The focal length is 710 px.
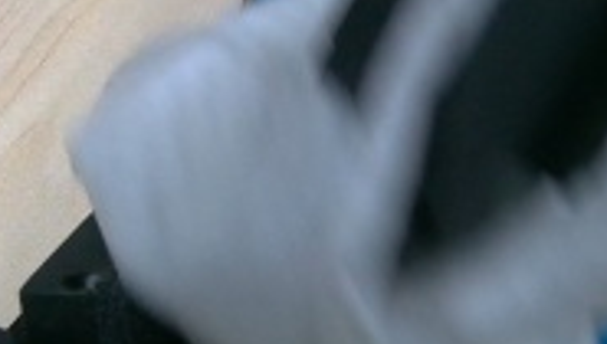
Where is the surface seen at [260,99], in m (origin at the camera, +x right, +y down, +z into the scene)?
(-0.004, -0.006, 0.064)

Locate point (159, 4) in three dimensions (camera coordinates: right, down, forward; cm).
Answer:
(-2.7, -3.2, 14.1)

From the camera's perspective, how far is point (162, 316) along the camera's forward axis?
0.074 m

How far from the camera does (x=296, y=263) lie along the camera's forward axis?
6.3 centimetres

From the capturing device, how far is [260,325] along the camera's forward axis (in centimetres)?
6.6

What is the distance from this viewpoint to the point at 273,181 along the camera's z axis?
63 mm

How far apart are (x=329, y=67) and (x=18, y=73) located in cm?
9.3

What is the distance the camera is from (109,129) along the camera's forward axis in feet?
0.233

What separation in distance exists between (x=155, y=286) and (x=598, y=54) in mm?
45

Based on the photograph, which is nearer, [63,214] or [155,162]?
[155,162]

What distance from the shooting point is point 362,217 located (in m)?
0.057

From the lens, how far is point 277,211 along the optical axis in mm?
63

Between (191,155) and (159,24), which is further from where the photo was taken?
(159,24)

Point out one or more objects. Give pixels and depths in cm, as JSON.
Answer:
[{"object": "wipe", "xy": [234, 191], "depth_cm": 6.5}]

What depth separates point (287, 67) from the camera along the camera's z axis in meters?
0.063
